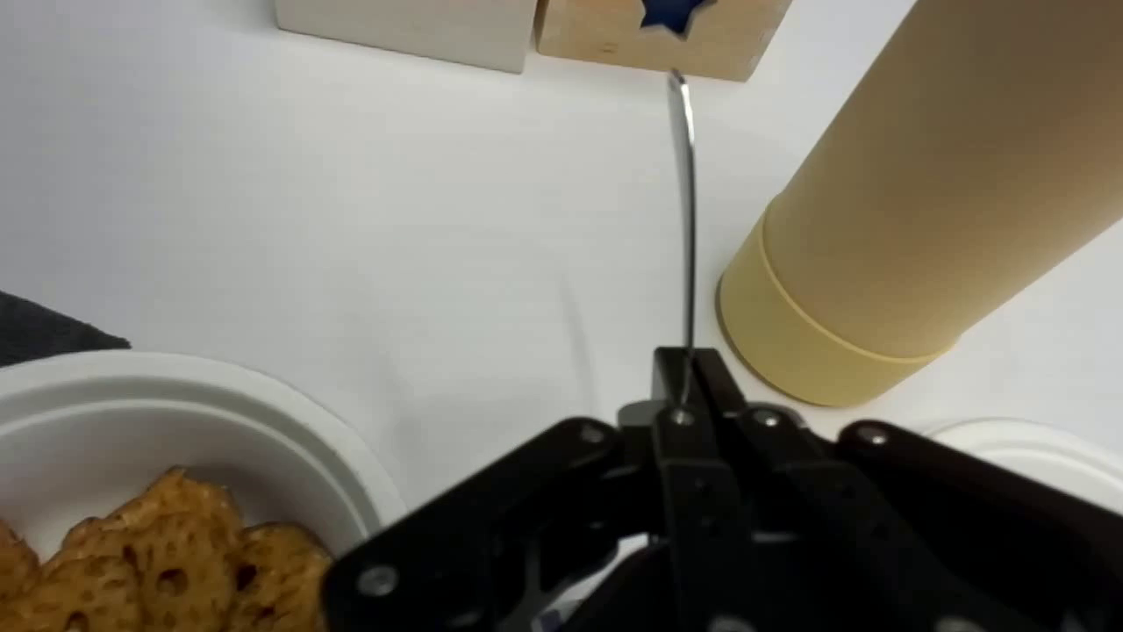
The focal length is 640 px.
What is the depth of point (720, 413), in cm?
13.4
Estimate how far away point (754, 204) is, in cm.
35.9
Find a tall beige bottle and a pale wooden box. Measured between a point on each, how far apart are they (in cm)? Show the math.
Tall beige bottle: pixel (939, 210), depth ≈ 20.0 cm
Pale wooden box: pixel (601, 35), depth ≈ 37.9 cm
Difference across the image ≈ 16.3 cm
Depth difference = 37.9 - 20.0 = 17.9 cm
Total distance = √(difference across the image² + depth difference²) = √(16.3² + 17.9²) = 24.2 cm
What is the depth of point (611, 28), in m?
0.38
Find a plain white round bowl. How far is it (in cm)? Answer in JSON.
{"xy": [282, 429], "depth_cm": 16.4}
